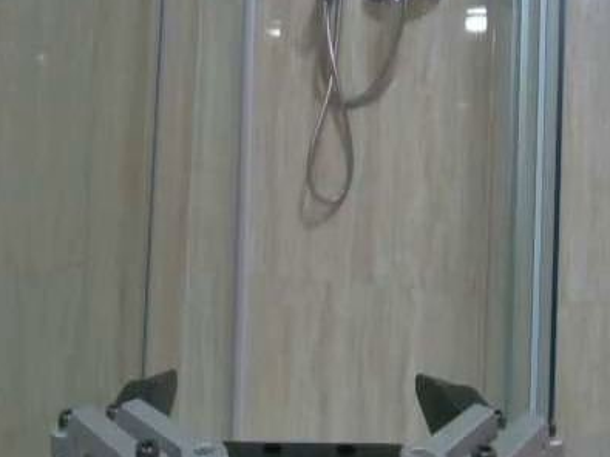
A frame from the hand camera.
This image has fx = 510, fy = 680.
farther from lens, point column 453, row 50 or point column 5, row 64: Point column 453, row 50.
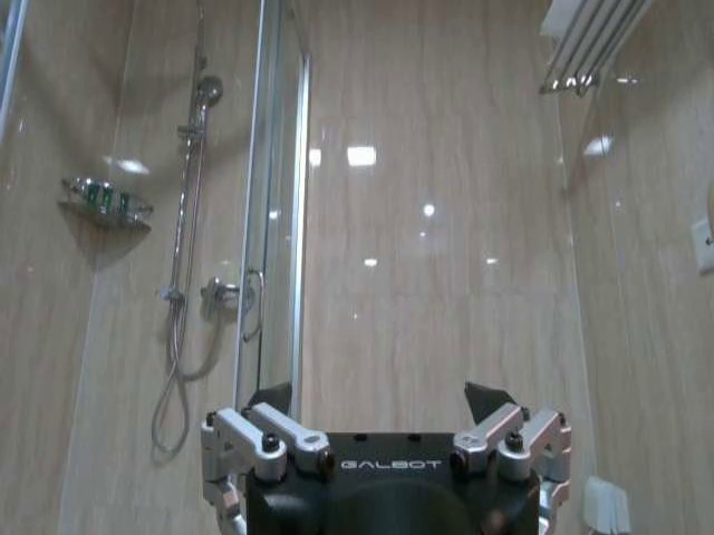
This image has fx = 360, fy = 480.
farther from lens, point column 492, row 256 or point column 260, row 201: Point column 492, row 256.
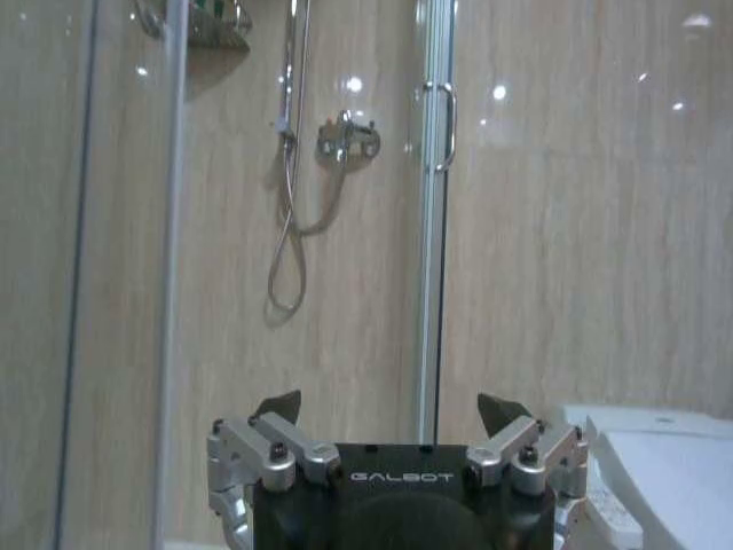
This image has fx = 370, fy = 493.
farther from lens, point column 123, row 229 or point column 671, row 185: Point column 671, row 185.
